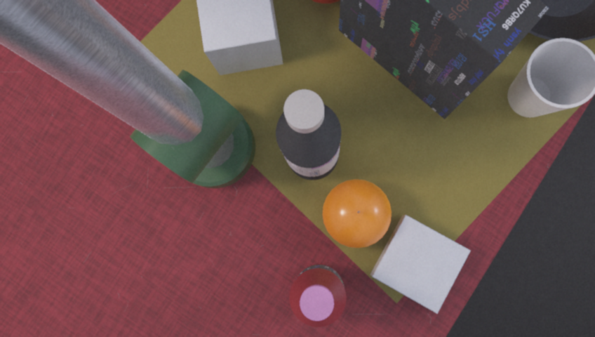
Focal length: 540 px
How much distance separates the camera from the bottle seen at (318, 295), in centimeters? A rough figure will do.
around 48 cm

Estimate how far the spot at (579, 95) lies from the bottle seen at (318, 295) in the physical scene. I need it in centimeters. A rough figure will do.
around 34 cm

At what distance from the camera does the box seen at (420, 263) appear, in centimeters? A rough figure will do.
around 58 cm

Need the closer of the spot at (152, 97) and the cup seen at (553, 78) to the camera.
the spot at (152, 97)

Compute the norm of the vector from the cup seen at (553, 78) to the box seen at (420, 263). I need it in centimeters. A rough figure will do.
around 25 cm

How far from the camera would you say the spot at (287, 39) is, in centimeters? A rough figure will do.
around 65 cm

